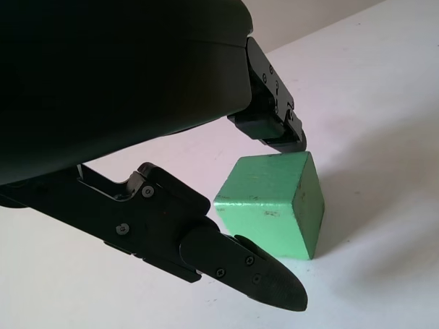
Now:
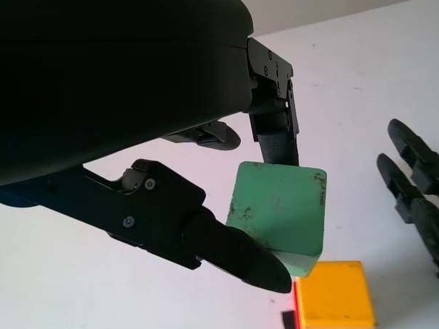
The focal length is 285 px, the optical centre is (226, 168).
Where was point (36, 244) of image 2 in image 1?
[52, 288]
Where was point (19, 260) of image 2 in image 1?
[22, 319]
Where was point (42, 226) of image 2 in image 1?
[62, 263]
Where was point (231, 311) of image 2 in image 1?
out of view
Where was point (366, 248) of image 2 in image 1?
out of view
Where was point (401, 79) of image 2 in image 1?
out of view
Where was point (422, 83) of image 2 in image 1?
out of view
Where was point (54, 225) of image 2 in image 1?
[80, 256]
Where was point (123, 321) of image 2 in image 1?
out of view
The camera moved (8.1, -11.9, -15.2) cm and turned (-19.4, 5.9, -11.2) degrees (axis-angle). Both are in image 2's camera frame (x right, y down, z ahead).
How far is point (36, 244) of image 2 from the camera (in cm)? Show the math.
Match in image 1: (52, 288)
Lens distortion: small
Without the rotation = (52, 288) rotated by (19.4, -5.9, 11.2) degrees = (10, 152)
Parallax in y = 152 - 244 = -92 px
Pixels from centre = 152 - 168 = -16 px
Depth = (focal length · move down - pixels from centre · move ahead) / parallax = (285 · (-11.9) - (-16) · (-15.2)) / (-92) = (-3391.5 - 243.2) / (-92) = -3634.7 / (-92) = 39.5 cm
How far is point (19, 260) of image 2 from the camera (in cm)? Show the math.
Match in image 1: (22, 319)
Lens distortion: small
Without the rotation = (22, 319) rotated by (19.4, -5.9, 11.2) degrees = (-21, 176)
Parallax in y = 176 - 260 = -84 px
Pixels from centre = 176 - 168 = 8 px
Depth = (focal length · move down - pixels from centre · move ahead) / parallax = (285 · (-11.9) - 8 · (-15.2)) / (-84) = (-3391.5 - (-121.6)) / (-84) = -3269.9 / (-84) = 38.9 cm
